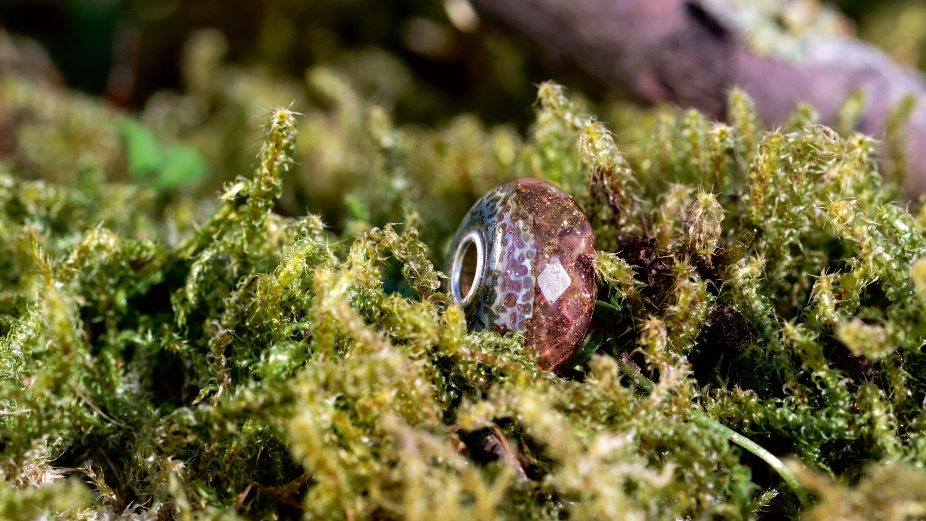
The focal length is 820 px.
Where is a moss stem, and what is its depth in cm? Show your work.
Position in the image: (730, 437)
Endpoints: (618, 361), (812, 501)
Size in pixels = √((812 − 618)² + (501 − 361)²) = 239 px
Physical size ≈ 1.5 cm
Depth = focal length × physical size ÷ size in pixels = 820 × 1.5 ÷ 239 = 5.1 cm
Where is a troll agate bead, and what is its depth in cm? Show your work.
Position in the image: (526, 267)
Endpoints: (500, 185), (558, 365)
Size in pixels = √((558 − 500)² + (365 − 185)²) = 189 px
Physical size ≈ 1.2 cm
Depth = focal length × physical size ÷ size in pixels = 820 × 1.2 ÷ 189 = 5.2 cm
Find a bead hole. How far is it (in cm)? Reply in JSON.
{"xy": [468, 268], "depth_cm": 6.2}
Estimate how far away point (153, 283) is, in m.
0.065
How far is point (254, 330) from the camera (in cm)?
5.6
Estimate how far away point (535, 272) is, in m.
0.053
